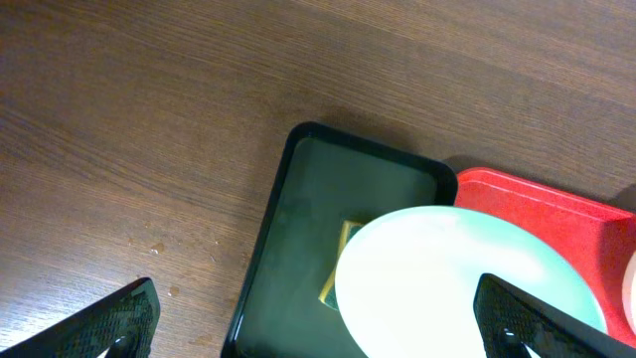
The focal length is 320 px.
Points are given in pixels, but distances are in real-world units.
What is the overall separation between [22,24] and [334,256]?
17.55 inches

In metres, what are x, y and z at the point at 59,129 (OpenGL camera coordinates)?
(-0.293, 0.056, -0.361)

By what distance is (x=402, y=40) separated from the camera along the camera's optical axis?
39.8 cm

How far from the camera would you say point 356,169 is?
0.375m

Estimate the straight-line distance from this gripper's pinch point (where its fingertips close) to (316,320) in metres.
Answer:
0.290

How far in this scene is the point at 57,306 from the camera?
0.345m

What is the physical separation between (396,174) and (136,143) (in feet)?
0.983

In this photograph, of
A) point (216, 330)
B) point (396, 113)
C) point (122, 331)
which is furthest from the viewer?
point (396, 113)

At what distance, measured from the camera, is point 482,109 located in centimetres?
39.6

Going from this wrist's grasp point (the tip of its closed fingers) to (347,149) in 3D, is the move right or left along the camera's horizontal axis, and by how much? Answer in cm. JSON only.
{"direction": "right", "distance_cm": 3.4}

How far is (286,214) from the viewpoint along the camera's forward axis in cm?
36.5

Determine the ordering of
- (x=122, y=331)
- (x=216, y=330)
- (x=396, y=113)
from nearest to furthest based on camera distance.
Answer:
1. (x=122, y=331)
2. (x=216, y=330)
3. (x=396, y=113)

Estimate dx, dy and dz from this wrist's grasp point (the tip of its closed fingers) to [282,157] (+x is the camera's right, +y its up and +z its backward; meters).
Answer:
(-0.037, 0.057, -0.250)

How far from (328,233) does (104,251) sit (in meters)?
0.248

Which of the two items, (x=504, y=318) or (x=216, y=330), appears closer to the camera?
(x=504, y=318)

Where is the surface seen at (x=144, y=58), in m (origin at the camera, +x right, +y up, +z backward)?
(-0.204, 0.142, -0.374)

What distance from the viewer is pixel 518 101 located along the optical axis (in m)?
0.400

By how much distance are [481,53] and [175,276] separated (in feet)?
1.487

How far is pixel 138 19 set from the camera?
378 mm

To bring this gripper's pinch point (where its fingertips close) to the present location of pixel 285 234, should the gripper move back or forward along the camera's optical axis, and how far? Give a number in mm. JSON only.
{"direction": "forward", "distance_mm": 268}

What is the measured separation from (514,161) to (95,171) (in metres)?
0.492

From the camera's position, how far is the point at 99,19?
0.375 m

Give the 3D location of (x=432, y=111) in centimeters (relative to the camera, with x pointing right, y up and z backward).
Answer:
(13.9, 8.2, -39.2)

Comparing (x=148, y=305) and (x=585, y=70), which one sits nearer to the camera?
(x=148, y=305)

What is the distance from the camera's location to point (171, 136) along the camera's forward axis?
36.8cm

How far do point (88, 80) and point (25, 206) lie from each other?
15.6 centimetres

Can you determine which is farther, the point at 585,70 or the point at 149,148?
the point at 585,70
